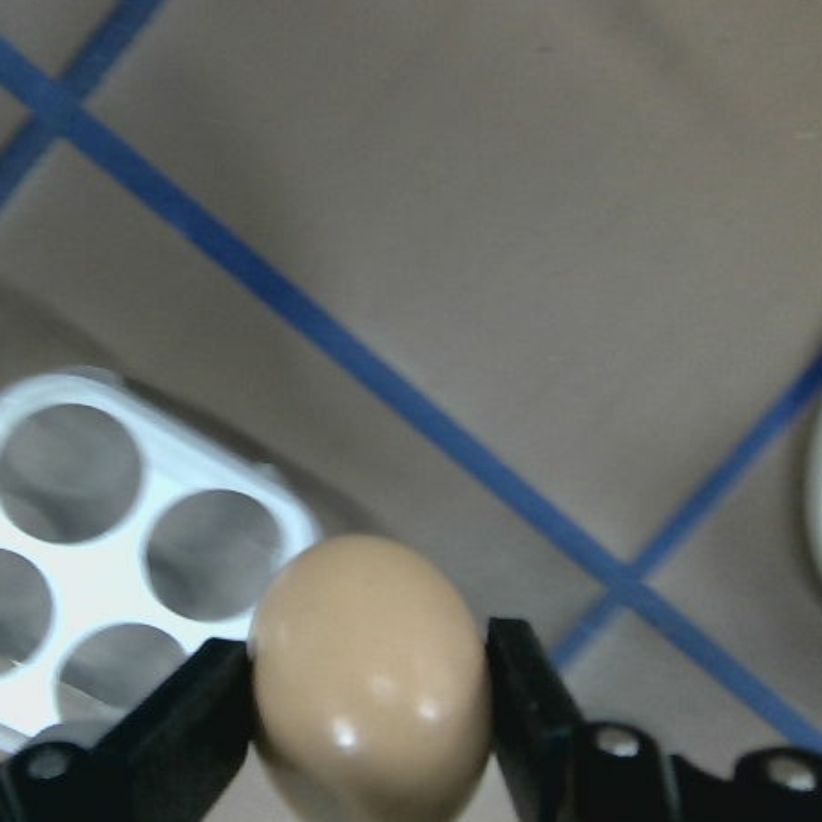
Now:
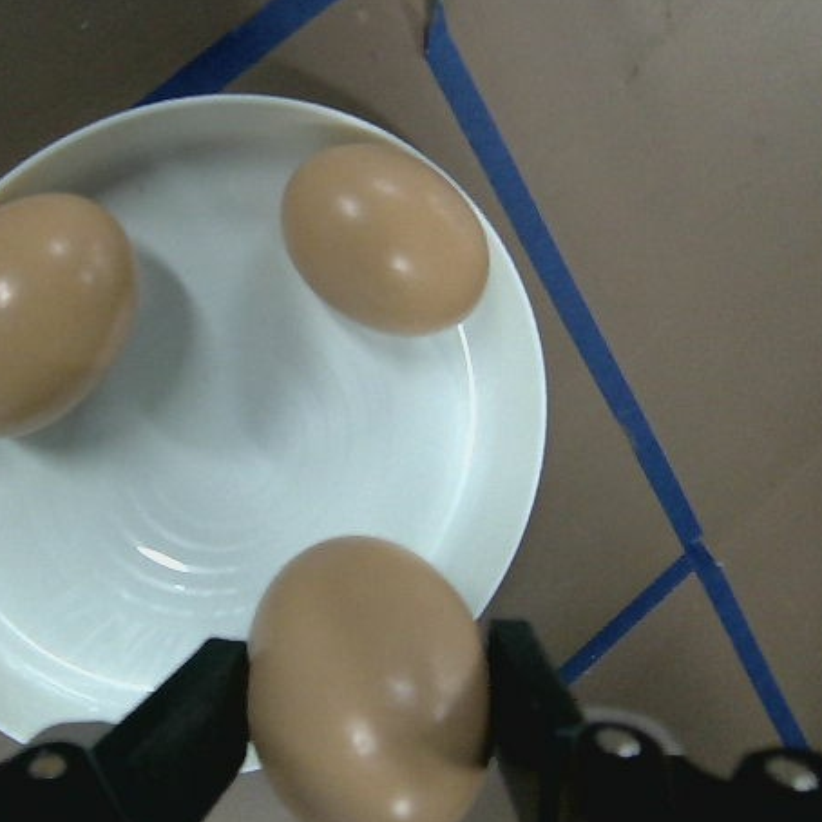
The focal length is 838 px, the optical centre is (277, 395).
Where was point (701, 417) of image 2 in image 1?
out of view
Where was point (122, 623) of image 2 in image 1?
out of view
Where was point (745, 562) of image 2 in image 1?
out of view
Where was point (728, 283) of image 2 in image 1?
out of view
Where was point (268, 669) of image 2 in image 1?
moved
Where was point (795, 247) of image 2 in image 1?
out of view
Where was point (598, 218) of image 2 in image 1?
out of view
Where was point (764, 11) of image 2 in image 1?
out of view
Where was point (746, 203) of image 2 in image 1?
out of view
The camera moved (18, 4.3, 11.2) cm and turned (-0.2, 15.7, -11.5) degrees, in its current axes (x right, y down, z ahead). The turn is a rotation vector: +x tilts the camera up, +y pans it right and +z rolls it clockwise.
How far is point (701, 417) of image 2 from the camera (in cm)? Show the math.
Same point in image 1: out of view, so can't triangulate
Depth ≈ 29.5 cm
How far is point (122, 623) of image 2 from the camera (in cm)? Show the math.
Same point in image 1: out of view, so can't triangulate
Depth ≈ 23.5 cm
